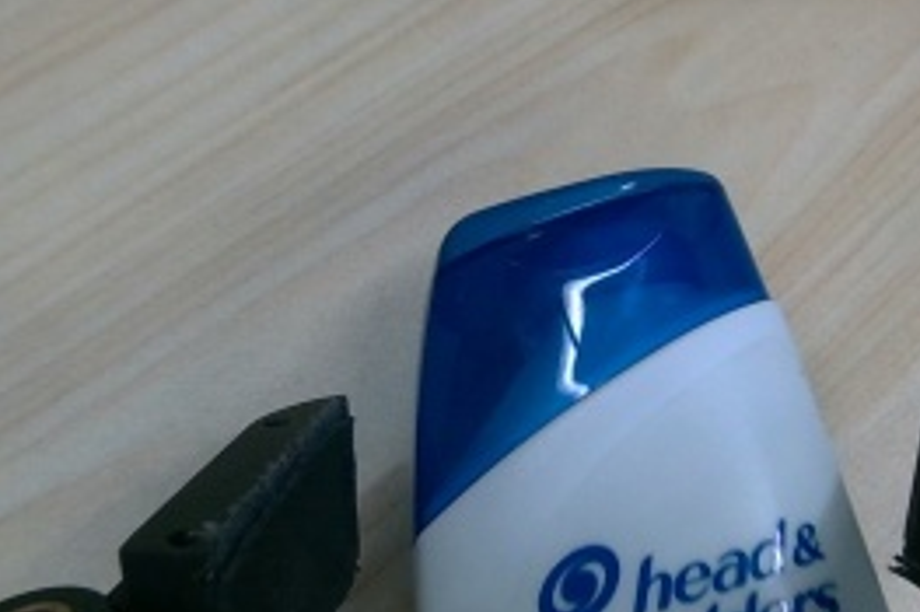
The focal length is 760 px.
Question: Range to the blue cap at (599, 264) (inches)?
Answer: 3.5

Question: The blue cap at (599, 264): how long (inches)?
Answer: 1.8

